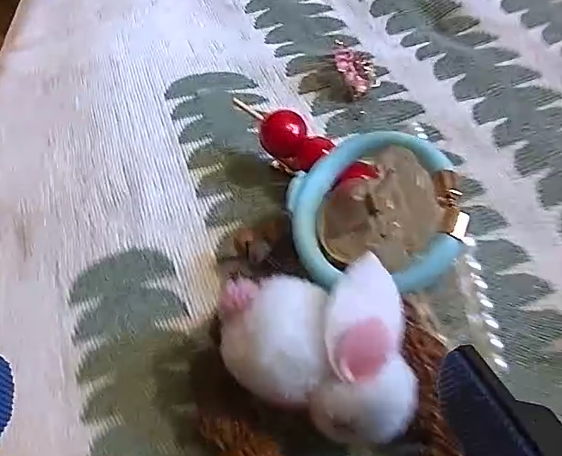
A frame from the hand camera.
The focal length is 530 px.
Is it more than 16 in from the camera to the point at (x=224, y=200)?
No.
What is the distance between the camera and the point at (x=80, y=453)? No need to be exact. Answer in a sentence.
The z-distance from the camera to the point at (x=80, y=453) is 16 cm.
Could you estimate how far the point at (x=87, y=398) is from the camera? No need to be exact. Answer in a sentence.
The depth of the point at (x=87, y=398) is 17 cm.
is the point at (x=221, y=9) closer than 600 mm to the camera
Yes.
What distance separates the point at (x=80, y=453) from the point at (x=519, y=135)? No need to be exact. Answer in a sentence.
The point at (x=80, y=453) and the point at (x=519, y=135) sit about 21 cm from each other.
